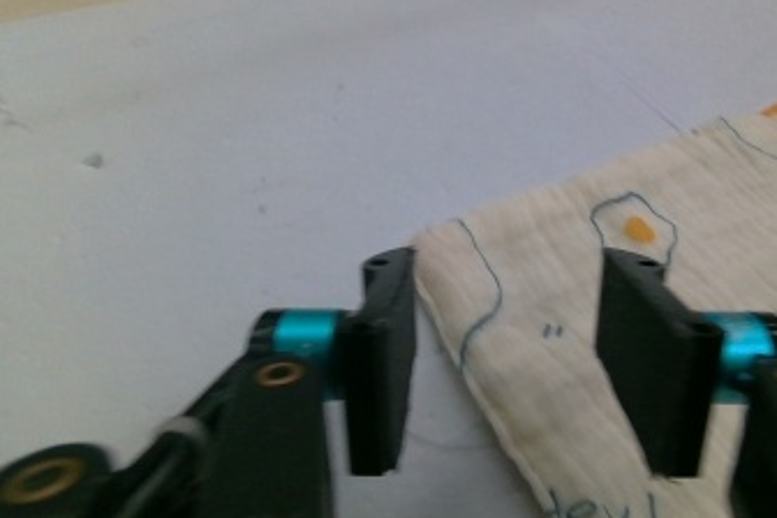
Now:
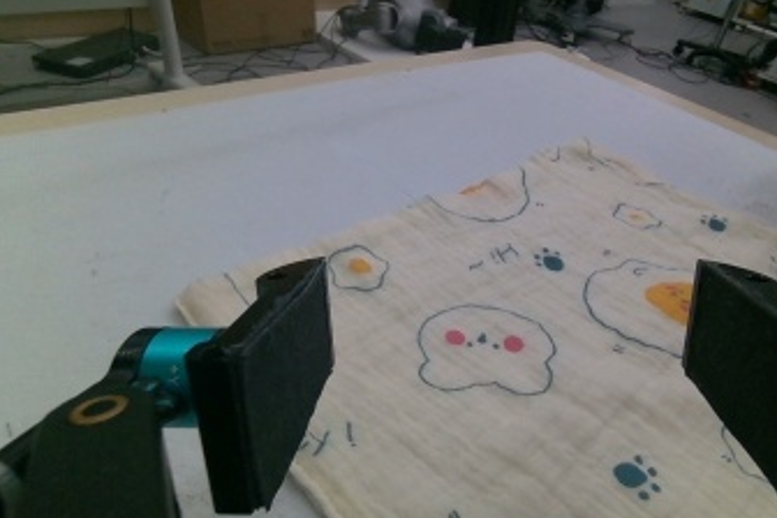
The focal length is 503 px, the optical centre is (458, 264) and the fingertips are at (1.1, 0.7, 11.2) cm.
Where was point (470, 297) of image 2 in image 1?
out of view
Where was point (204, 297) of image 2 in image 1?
[438, 255]
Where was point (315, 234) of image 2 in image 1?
[567, 168]
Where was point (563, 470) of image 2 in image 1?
out of view
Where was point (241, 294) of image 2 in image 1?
[483, 254]
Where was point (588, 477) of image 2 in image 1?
out of view
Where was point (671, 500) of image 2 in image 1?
out of view
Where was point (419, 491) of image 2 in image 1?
out of view
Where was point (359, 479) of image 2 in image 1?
out of view
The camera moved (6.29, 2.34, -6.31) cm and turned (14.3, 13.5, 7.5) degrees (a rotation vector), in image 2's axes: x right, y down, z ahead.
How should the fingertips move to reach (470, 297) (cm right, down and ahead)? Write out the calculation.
Match in image 1: out of view, so can't triangulate
Depth: about 22.3 cm
Right of the camera = (x - centre x) * depth / focal length = (470 - 458) * 22.3 / 503 = 0.5 cm
Down from the camera = (y - centre y) * depth / focal length = (297 - 264) * 22.3 / 503 = 1.5 cm
From the fingertips = (right, down, depth) - fingertips = (0.5, 1.5, 22.3) - (1.1, 0.7, 11.2) = (-0.6, 0.8, 11.1) cm
Between the fingers? no
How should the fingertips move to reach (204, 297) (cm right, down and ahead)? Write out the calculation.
Match in image 1: (438, 255)
Lens distortion: small
Without the rotation = (438, 255) rotated by (-14.3, -13.5, -7.5) degrees = (321, 396)
Disparity in x = 321 - 204 = 117 px
Pixels from centre = 321 - 458 = -137 px
Depth = (focal length * move right - pixels from centre * move ahead) / disparity = (503 * 6.29 - (-137) * (-6.31)) / 117 = (3163.87 - 864.47) / 117 = 2299.4 / 117 = 19.7 cm
Right of the camera = (x - centre x) * depth / focal length = (204 - 458) * 19.7 / 503 = -9.9 cm
Down from the camera = (y - centre y) * depth / focal length = (297 - 264) * 19.7 / 503 = 1.3 cm
From the fingertips = (right, down, depth) - fingertips = (-9.9, 1.3, 19.7) - (1.1, 0.7, 11.2) = (-11.0, 0.6, 8.5) cm
Between the fingers? no
